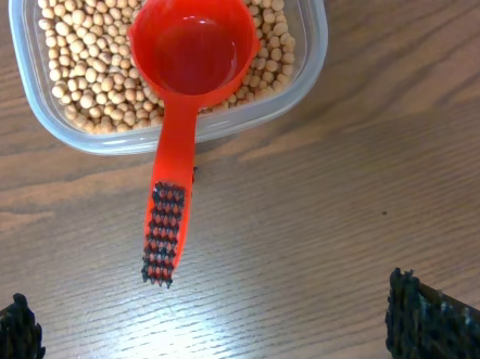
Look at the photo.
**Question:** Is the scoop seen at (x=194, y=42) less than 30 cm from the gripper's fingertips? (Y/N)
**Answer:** Y

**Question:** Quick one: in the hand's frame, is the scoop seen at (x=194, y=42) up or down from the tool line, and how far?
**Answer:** up: 6.6 cm

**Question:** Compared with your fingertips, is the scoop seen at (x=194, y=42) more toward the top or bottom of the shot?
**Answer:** top

